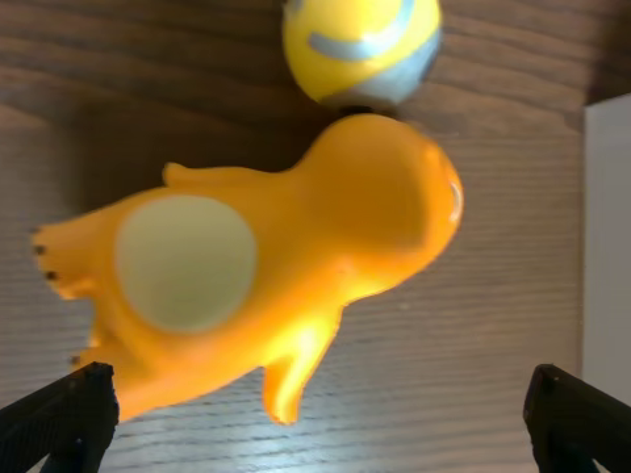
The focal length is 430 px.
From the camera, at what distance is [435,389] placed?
213 mm

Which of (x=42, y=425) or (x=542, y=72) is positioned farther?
(x=542, y=72)

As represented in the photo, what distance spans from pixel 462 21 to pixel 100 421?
8.53 inches

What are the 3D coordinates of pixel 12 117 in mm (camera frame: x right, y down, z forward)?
(-115, -45, 160)

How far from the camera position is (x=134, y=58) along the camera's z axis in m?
0.169

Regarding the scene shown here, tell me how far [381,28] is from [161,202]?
87mm

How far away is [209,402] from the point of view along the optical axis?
185 millimetres

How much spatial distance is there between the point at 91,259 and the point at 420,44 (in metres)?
0.123

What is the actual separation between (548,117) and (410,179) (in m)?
0.136

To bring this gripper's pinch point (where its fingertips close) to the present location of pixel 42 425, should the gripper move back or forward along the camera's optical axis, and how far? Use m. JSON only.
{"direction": "back", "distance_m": 0.021}

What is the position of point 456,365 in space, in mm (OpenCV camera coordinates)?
(71, 65, 215)

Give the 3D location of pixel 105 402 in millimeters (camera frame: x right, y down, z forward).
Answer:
(-47, 37, 94)

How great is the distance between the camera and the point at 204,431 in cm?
18.5

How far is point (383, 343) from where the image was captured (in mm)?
204

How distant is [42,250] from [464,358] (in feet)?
0.622

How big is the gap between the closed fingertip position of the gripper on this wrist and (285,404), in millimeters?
56

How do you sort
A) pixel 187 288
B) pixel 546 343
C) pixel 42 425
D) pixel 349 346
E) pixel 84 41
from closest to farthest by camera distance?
pixel 42 425
pixel 187 288
pixel 84 41
pixel 349 346
pixel 546 343

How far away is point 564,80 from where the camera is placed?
0.221 meters

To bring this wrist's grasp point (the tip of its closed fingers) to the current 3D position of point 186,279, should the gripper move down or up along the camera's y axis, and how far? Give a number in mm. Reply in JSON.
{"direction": "up", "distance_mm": 23}

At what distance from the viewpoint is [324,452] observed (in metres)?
0.200

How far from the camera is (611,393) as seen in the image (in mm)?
217

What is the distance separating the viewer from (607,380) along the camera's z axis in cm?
21.9

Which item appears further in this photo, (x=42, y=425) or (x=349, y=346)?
(x=349, y=346)

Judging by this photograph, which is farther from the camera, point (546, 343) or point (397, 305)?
point (546, 343)

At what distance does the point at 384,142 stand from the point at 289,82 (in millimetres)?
71

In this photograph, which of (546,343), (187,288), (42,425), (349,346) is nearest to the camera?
(42,425)

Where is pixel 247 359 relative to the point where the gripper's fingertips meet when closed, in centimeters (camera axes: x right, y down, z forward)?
(-1.9, 0.2, 3.0)
